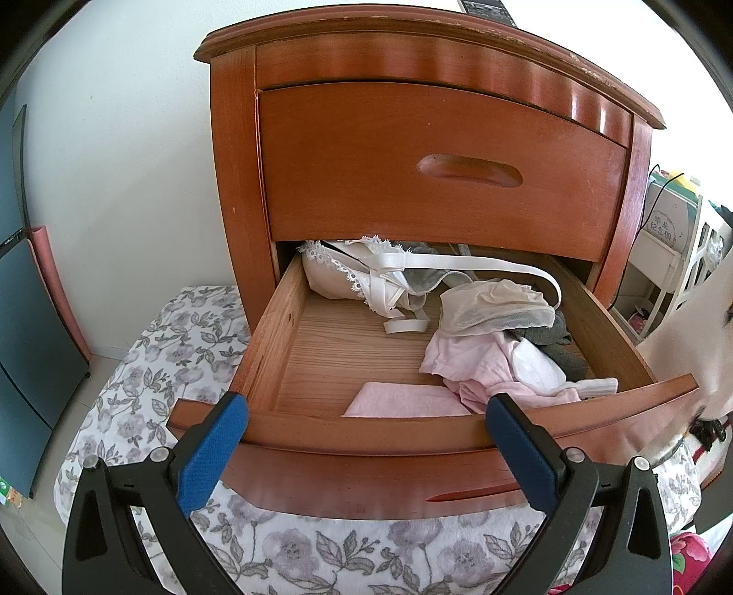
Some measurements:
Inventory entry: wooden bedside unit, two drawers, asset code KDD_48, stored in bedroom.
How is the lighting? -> Bright, with a washed-out wall
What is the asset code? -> KDD_48
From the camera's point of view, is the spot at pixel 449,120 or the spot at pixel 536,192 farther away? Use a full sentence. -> Of the two, the spot at pixel 536,192 and the spot at pixel 449,120, the farther is the spot at pixel 536,192.
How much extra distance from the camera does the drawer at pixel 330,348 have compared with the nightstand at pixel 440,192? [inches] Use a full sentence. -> The front-to-back separation from the nightstand at pixel 440,192 back to the drawer at pixel 330,348 is 2 inches.
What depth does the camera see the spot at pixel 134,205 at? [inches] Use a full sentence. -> Along the camera's viewing axis, the spot at pixel 134,205 is 23 inches out.
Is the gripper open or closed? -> The gripper is open.
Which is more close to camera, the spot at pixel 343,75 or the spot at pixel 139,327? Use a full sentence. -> Measured from the camera, the closer of the spot at pixel 343,75 and the spot at pixel 139,327 is the spot at pixel 343,75.
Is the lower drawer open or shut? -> The lower drawer is pulled open.
